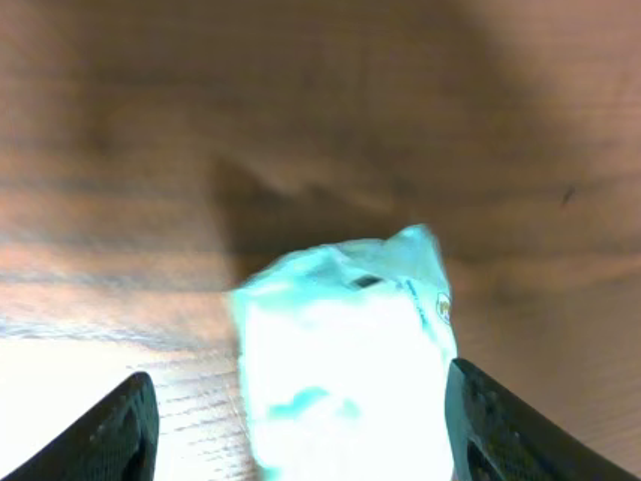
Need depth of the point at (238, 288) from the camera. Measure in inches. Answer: 6.8 inches
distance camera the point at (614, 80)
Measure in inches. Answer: 9.4 inches
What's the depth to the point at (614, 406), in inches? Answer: 10.1 inches
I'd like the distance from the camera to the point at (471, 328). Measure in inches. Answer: 8.5 inches
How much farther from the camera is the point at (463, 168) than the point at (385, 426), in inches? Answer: 2.2 inches
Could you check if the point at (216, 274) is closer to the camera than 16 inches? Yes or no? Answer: yes
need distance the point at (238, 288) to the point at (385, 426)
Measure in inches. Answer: 2.6 inches
